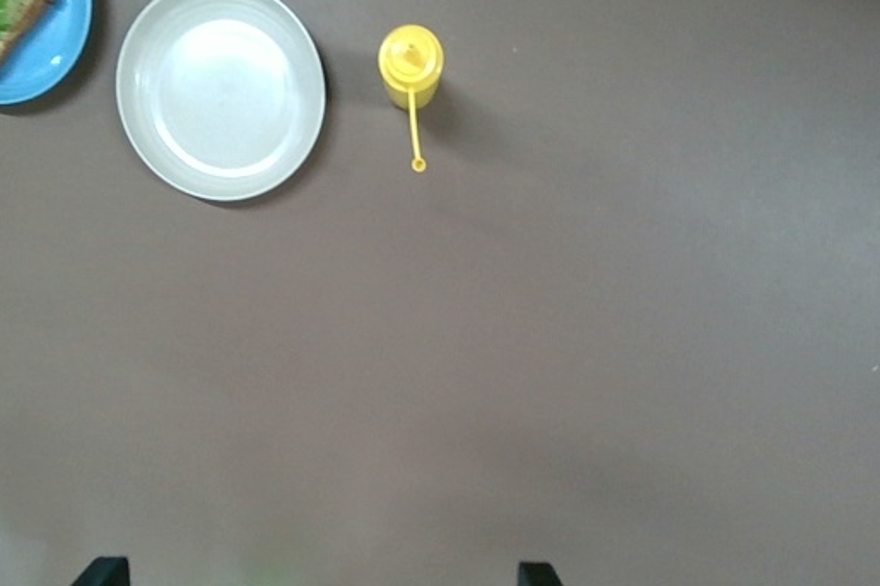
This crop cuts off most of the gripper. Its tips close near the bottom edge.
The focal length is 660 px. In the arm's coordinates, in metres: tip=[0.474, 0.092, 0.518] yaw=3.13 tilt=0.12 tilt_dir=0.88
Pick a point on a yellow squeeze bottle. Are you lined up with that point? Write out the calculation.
Yellow squeeze bottle: at (412, 55)
Spot straight below the gripper: (395, 288)
Offset right in the picture: about 0.019 m
Offset up in the picture: about 0.193 m
Picture right, in the arm's axes = (cos(yaw), sin(yaw)) = (cos(3.13), sin(3.13)) = (-1.000, 0.012)
Picture up, in the arm's axes = (-sin(yaw), cos(yaw)) = (-0.012, -1.000)
Move = offset right * picture right + offset up * picture up = 0.019 * (-1.000, 0.012) + 0.193 * (-0.012, -1.000) = (-0.021, -0.193) m
Target = tip + move = (0.474, 0.092) + (-0.021, -0.193) = (0.453, -0.101) m
Length of the move = sqrt((-0.021)^2 + (-0.193)^2) = 0.194 m
Lined up (within 0.02 m)? 0.194 >= 0.02, so no
